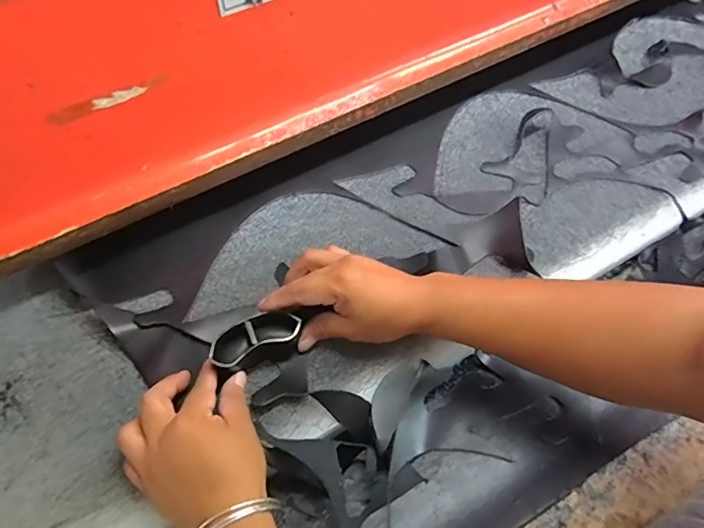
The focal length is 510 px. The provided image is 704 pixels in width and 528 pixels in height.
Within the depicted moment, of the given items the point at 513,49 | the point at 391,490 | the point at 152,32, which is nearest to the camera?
the point at 152,32

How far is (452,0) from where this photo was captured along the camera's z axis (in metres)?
0.534

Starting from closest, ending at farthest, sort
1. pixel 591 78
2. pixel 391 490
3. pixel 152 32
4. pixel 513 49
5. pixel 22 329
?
pixel 152 32, pixel 391 490, pixel 22 329, pixel 513 49, pixel 591 78

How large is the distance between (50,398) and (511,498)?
0.394 meters

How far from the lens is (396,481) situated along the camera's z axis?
16.65 inches

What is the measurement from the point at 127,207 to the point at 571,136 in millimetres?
495

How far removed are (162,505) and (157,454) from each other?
0.125ft

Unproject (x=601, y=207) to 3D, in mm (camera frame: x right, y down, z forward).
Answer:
(269, -61, 552)

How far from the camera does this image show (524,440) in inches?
17.87

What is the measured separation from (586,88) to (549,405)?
16.21 inches

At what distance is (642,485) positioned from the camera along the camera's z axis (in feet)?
1.397

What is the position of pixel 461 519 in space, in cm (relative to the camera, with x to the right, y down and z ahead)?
(9.0, 20.8, 41.6)

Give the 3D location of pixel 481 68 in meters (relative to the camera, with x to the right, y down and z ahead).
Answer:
(0.146, -0.221, 0.579)

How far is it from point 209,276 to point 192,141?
0.127 metres

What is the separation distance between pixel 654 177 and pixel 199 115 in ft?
1.613

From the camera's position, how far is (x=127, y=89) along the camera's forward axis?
1.303ft

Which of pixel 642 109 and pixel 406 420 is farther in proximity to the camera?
pixel 642 109

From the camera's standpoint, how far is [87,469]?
1.326 ft

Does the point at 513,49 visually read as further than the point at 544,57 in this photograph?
No

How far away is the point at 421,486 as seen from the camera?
441 millimetres

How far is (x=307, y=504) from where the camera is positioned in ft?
1.403

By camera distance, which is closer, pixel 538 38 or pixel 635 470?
pixel 635 470

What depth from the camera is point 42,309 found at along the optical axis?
473mm
